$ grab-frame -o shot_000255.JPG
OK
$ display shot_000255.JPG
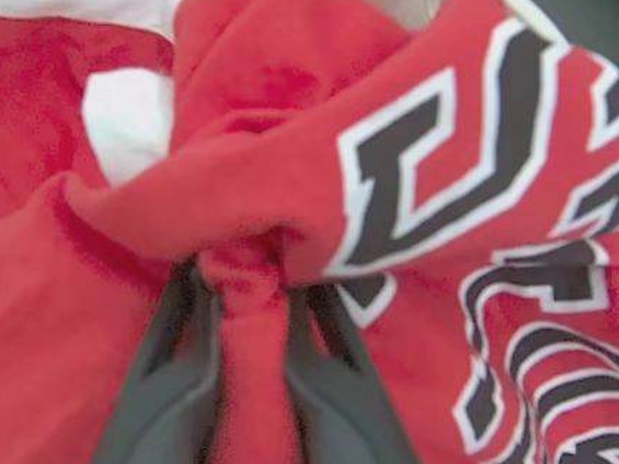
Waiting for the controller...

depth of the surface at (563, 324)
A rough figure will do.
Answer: Close to 144 millimetres.
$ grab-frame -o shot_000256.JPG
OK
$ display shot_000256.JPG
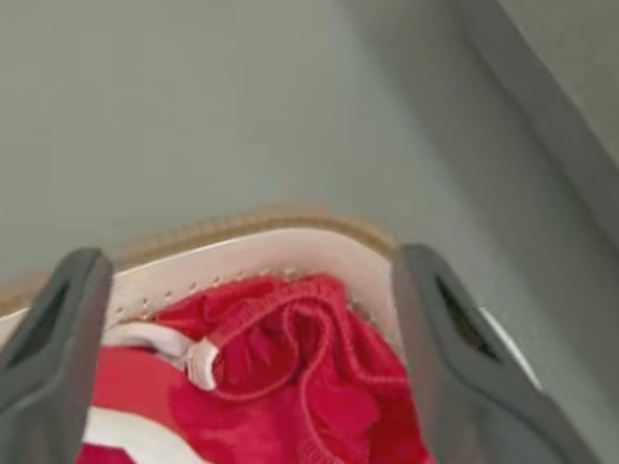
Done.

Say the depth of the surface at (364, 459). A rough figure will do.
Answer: Depth: 325 millimetres.
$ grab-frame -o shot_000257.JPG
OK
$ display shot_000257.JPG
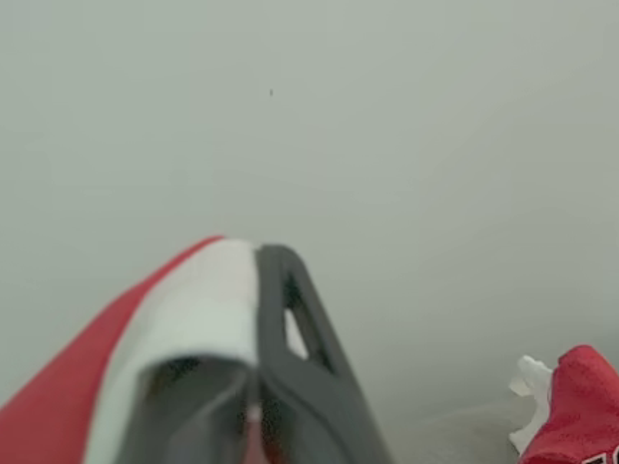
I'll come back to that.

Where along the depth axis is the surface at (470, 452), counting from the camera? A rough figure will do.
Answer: I'd say 651 millimetres.
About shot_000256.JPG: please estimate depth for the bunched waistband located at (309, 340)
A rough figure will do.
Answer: 338 millimetres, roughly.
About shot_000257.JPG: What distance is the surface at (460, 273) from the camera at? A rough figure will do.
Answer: It's roughly 972 millimetres from the lens.
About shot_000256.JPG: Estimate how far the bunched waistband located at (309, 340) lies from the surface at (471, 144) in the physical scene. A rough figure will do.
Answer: It comes to 270 millimetres.
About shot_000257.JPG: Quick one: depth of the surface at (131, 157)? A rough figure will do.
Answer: Around 634 millimetres.
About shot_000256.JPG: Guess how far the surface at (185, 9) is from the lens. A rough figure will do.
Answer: The camera is 537 millimetres from the surface at (185, 9).
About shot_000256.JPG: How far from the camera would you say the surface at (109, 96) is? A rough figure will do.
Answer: Approximately 492 millimetres.
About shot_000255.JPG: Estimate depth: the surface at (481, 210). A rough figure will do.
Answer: Looks like 100 millimetres.
